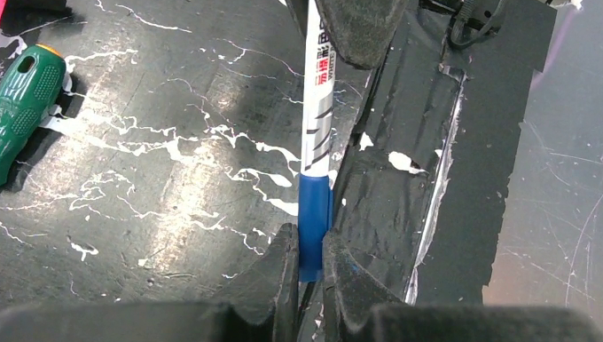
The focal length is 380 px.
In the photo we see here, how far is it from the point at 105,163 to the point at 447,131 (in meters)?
0.24

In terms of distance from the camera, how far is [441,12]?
308 millimetres

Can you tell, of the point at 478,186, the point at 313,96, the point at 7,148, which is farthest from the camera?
the point at 478,186

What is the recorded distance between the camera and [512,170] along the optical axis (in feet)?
0.93

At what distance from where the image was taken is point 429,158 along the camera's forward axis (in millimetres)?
278

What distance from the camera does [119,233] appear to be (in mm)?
238

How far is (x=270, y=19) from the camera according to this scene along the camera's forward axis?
285mm

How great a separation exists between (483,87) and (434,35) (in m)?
0.06

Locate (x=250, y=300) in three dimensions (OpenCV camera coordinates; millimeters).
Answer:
(-10, 26, 76)

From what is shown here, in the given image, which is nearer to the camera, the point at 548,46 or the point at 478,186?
the point at 478,186

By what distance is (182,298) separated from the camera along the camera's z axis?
23.4 cm

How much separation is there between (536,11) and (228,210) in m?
0.30

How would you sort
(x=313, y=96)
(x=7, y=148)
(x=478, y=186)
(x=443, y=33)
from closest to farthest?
(x=313, y=96) < (x=7, y=148) < (x=478, y=186) < (x=443, y=33)

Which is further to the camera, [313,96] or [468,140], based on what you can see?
[468,140]

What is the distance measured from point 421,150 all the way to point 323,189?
0.16 metres

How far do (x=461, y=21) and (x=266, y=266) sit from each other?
0.925ft

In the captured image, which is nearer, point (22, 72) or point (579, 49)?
point (22, 72)

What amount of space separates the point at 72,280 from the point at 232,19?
201 mm

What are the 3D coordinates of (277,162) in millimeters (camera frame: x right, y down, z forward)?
(-16, -6, 261)

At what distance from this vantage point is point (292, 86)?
27.5cm

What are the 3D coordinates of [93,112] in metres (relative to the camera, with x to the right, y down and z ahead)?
(-0.134, -0.038, 0.253)

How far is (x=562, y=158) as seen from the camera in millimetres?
291

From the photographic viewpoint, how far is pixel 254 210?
252 millimetres
